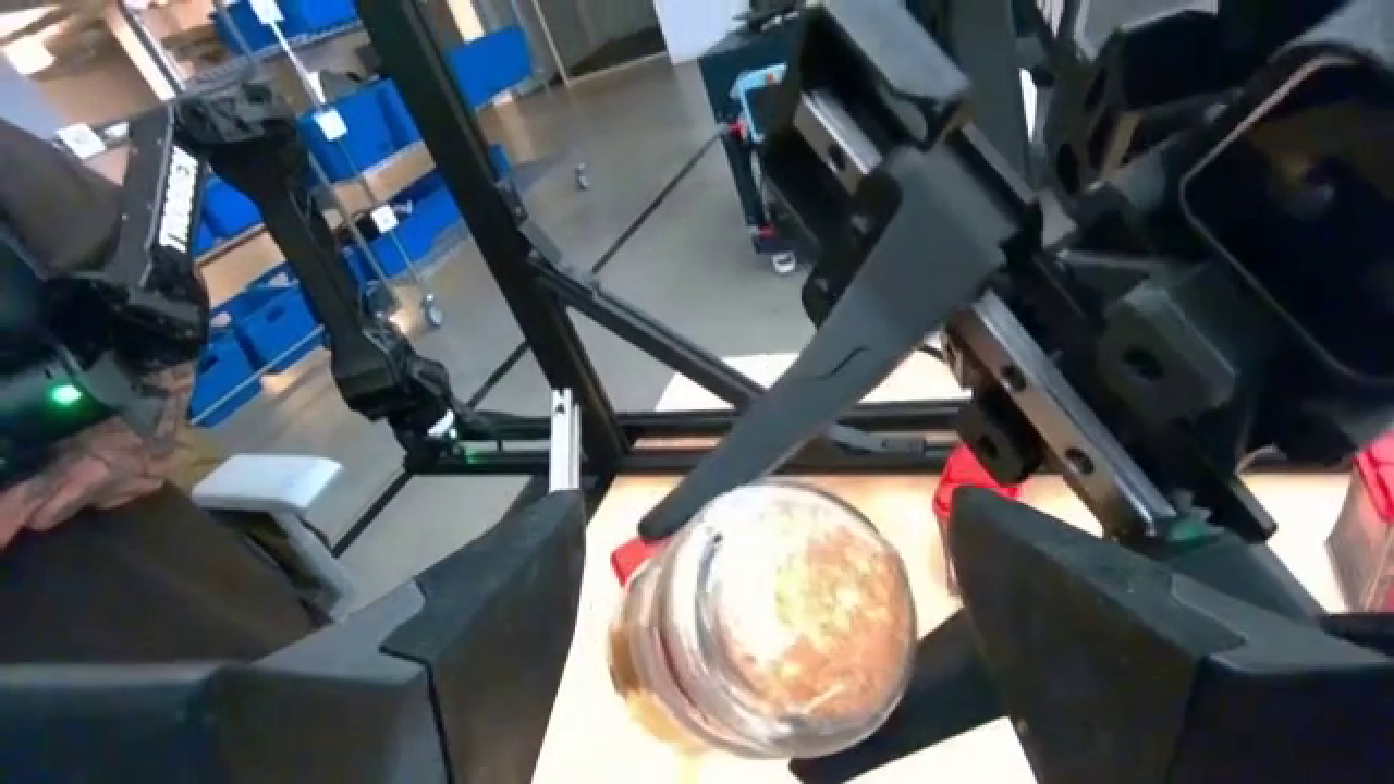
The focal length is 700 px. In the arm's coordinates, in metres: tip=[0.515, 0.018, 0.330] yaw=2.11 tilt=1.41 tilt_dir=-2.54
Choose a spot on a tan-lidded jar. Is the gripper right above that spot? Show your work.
Tan-lidded jar: pixel (763, 630)
Where the gripper would land: (766, 511)
Error right in the image ≈ -0.002 m
Error up in the image ≈ -0.023 m
Image right, in the arm's axes = (cos(yaw), sin(yaw)) = (cos(2.11), sin(2.11)) = (-0.513, 0.858)
Image up, in the arm's axes = (-sin(yaw), cos(yaw)) = (-0.858, -0.513)
Move = error right × image right + error up × image up = -0.002 × (-0.513, 0.858) + (-0.023) × (-0.858, -0.513) = (0.021, 0.010) m
Goal = tip + move = (0.515, 0.018) + (0.021, 0.010) = (0.536, 0.028) m
Distance to move = √(0.021² + 0.010²) = 0.023 m
Lined up (within 0.02 m)? 0.023 ≥ 0.02, so no
